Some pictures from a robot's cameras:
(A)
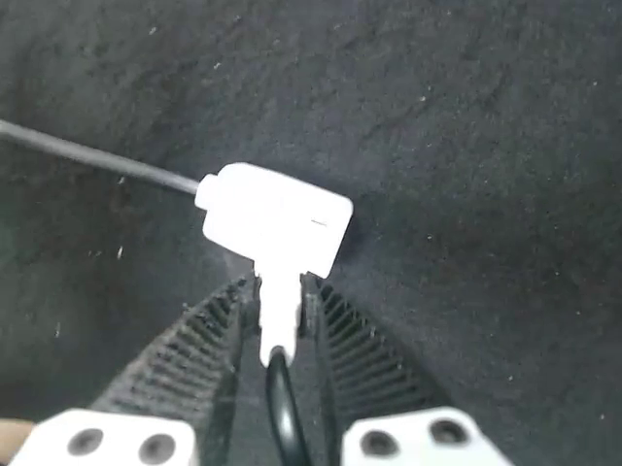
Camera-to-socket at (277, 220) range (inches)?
5.9
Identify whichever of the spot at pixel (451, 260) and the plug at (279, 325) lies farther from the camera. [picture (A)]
spot at pixel (451, 260)
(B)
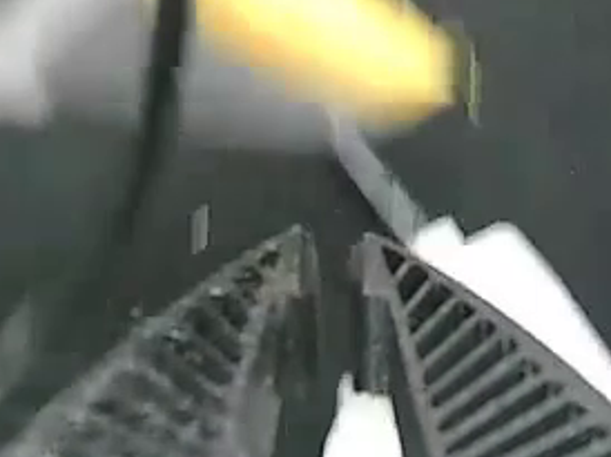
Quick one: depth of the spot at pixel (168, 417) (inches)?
3.9
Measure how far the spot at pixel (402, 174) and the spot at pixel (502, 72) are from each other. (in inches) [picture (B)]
1.5
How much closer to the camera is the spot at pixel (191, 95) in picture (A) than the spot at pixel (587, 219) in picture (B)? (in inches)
2.2
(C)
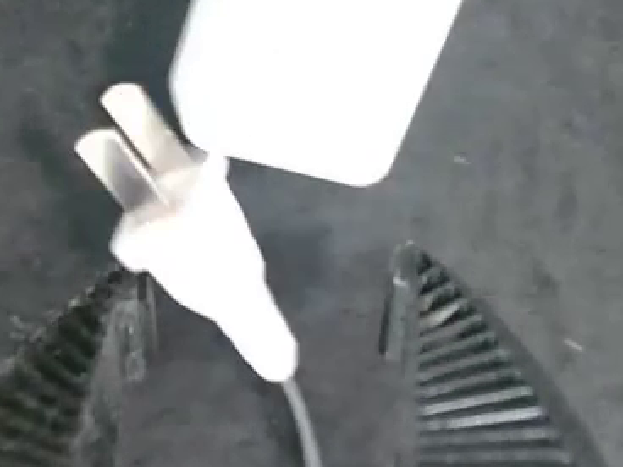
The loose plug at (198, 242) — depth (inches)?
4.8
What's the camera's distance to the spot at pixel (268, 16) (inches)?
4.0
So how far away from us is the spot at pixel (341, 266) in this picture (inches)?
5.6
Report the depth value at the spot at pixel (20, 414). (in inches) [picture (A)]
8.1
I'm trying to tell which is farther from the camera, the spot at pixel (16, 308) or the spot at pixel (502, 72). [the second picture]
spot at pixel (502, 72)
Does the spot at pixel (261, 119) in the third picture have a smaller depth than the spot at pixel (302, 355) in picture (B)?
yes
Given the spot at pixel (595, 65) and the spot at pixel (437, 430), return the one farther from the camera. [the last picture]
spot at pixel (595, 65)
